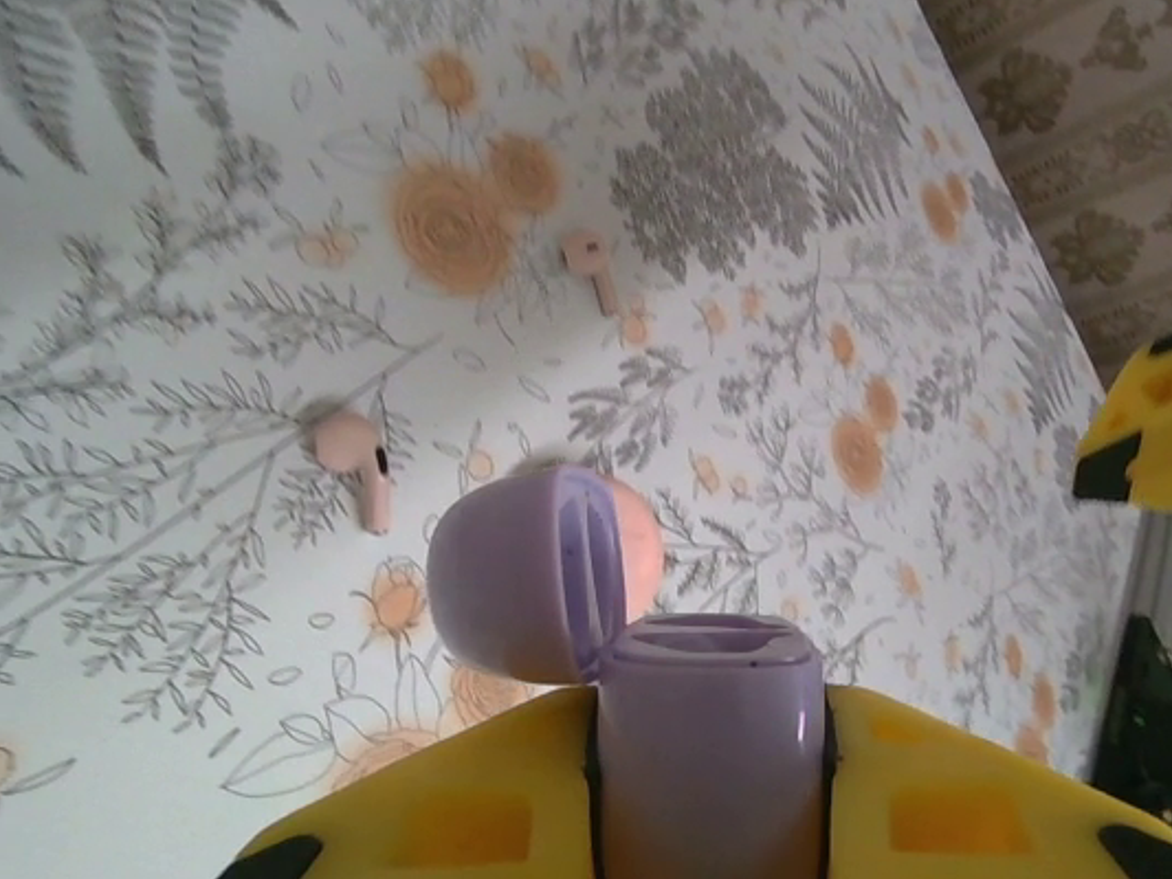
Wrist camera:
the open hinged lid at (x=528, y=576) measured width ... 21 millimeters
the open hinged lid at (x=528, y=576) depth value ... 78 millimeters
